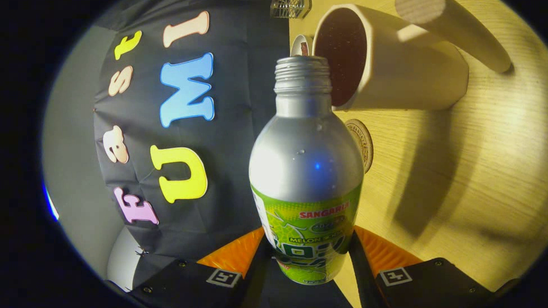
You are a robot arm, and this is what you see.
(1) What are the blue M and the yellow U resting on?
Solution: They are on a black sheet or cloth.
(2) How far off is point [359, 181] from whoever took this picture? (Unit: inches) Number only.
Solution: 3.3
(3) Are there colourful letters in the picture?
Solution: Yes, there are several colourful letters on a dark surface.
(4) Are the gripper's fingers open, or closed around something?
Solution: Closed around a bottle
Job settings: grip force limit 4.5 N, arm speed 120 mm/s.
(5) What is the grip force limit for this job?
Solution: The grip force limit is 4.5 N.
